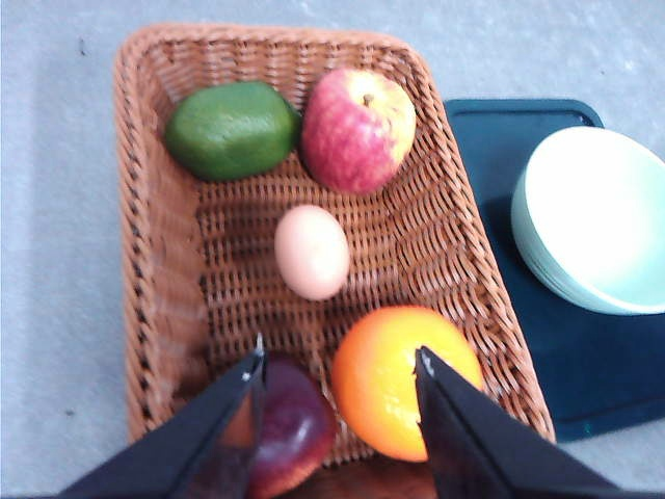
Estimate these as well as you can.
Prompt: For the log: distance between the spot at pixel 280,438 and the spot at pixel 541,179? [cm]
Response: about 25.0 centimetres

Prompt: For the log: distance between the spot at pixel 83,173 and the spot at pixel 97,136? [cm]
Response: about 2.9 centimetres

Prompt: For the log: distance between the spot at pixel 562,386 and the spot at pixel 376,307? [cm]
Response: about 13.9 centimetres

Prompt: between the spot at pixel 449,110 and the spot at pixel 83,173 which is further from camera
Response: the spot at pixel 449,110

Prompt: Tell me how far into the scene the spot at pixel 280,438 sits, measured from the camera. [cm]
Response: about 20.4 centimetres

